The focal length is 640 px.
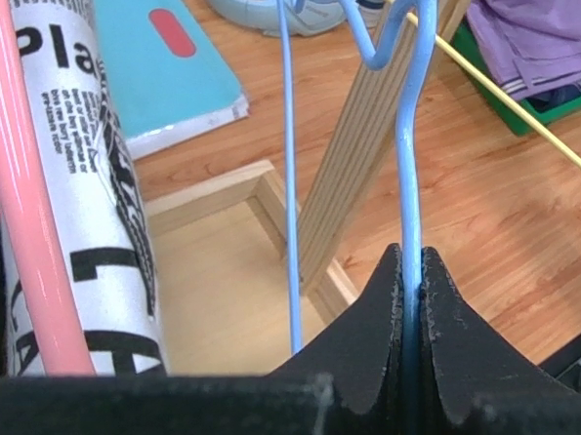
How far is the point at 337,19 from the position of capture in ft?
2.829

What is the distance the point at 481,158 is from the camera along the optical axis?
2.707 ft

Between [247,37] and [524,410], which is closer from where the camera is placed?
[524,410]

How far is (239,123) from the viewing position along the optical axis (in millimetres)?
778

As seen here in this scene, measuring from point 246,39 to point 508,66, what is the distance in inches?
13.74

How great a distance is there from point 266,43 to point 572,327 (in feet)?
1.755

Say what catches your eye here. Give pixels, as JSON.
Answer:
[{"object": "thin blue hanger", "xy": [407, 109]}]

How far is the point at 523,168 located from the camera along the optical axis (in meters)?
0.831

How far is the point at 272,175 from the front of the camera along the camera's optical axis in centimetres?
68.4

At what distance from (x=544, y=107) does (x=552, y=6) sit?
0.497 ft

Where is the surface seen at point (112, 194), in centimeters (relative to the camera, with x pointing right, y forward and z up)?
(-6.8, 26.7, 1.0)

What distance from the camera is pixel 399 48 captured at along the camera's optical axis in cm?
38.3

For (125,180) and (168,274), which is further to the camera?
(168,274)

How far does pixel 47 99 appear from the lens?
27.1 centimetres

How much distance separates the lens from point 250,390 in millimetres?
35

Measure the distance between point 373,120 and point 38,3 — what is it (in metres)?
0.224

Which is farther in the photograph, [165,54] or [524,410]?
[165,54]

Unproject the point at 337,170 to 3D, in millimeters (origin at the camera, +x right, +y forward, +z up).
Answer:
(38, 506, 38)
